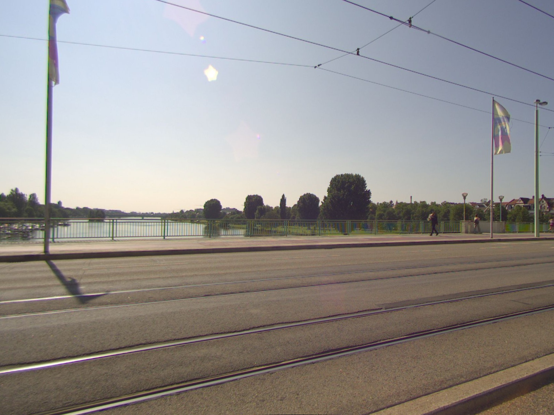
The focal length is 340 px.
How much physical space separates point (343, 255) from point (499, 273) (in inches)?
220

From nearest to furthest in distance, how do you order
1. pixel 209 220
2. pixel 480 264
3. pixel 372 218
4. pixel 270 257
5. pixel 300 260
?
pixel 480 264
pixel 300 260
pixel 270 257
pixel 209 220
pixel 372 218

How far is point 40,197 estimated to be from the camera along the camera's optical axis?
12.9 meters

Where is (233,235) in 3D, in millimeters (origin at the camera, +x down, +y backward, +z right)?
(1574, -20223, -2527)

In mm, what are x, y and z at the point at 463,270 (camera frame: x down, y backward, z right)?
(1544, -8346, 4732)

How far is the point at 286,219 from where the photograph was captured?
73.0 ft

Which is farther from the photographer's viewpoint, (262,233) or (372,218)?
(372,218)

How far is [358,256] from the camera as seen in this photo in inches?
475

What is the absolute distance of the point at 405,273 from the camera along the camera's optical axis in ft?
26.5

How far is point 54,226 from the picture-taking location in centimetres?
1707

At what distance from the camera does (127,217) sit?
60.3 ft

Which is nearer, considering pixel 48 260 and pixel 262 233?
pixel 48 260

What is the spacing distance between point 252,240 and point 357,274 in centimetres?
998

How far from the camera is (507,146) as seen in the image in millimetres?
22882

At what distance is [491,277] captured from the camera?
23.8ft

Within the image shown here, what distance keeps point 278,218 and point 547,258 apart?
1437 centimetres

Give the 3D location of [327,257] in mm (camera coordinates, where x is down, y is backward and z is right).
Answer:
(1687, -11891, 1801)

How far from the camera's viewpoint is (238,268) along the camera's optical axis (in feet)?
30.9

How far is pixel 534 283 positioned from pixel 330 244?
10895 millimetres

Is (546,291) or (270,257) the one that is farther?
(270,257)

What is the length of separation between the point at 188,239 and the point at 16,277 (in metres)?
9.41

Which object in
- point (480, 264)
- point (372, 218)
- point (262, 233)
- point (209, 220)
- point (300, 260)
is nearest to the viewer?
point (480, 264)

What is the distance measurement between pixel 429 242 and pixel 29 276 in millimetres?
18267
